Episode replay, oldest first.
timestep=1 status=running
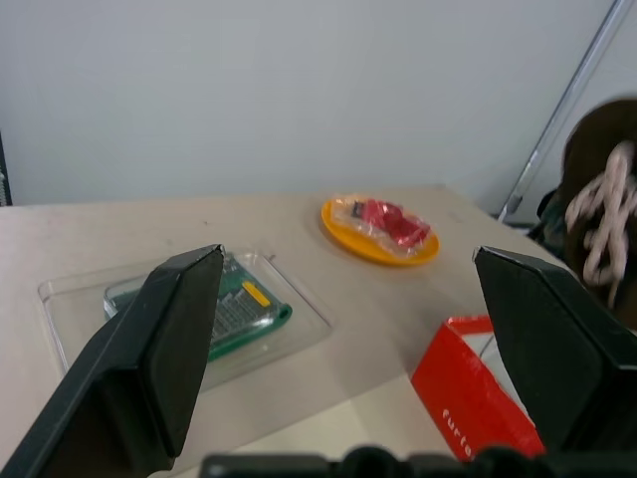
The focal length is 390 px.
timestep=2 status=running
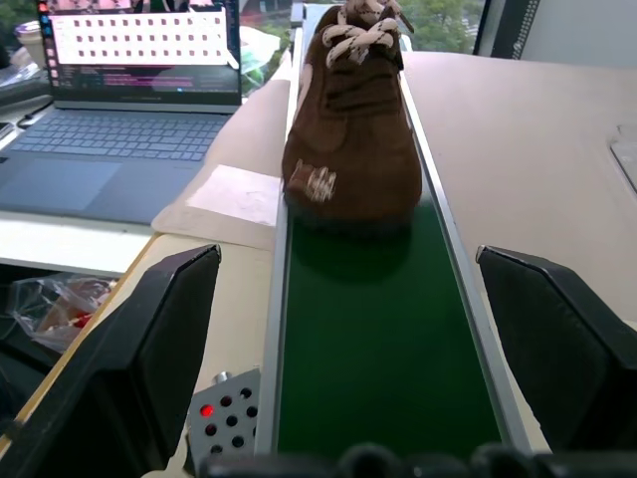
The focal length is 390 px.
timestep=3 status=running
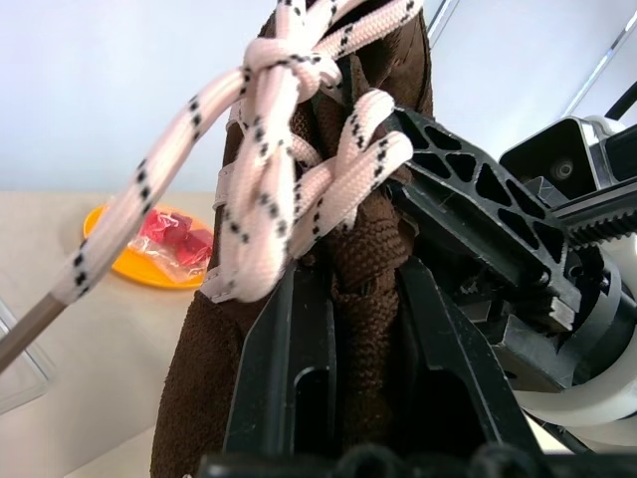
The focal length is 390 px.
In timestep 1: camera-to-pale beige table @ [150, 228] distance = 50 cm
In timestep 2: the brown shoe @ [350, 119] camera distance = 19 cm
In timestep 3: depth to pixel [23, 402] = 30 cm
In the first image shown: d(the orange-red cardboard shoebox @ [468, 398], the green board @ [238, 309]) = 21 cm
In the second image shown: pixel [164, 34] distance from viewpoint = 49 cm
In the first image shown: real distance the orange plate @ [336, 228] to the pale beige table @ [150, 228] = 26 cm
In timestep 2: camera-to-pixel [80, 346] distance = 6 cm
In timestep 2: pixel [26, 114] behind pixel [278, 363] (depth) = 40 cm
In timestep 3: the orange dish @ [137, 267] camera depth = 48 cm
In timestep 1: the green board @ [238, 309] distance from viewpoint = 37 cm
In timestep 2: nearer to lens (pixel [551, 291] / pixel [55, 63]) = pixel [551, 291]
